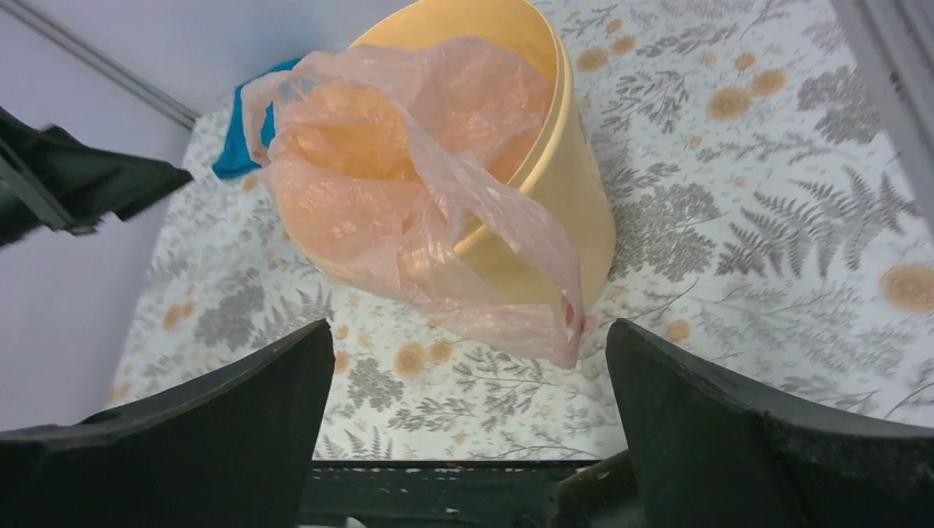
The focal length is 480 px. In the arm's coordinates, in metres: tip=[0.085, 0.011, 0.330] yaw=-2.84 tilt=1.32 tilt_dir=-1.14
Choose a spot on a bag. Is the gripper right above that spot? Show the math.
Bag: at (400, 169)
Going straight down, the gripper lands at: (637, 422)
Offset right in the image ≈ -0.154 m
Offset up in the image ≈ 0.214 m
Image right, in the arm's axes = (cos(yaw), sin(yaw)) = (cos(-2.84), sin(-2.84)) = (-0.955, -0.297)
Image up, in the arm's axes = (-sin(yaw), cos(yaw)) = (0.297, -0.955)
Move = offset right × image right + offset up × image up = -0.154 × (-0.955, -0.297) + 0.214 × (0.297, -0.955) = (0.211, -0.159) m
New position = tip + move = (0.085, 0.011) + (0.211, -0.159) = (0.296, -0.148) m
Length of the move = √(0.211² + (-0.159)²) = 0.264 m
Lined up (within 0.02 m)? 0.264 ≥ 0.02, so no
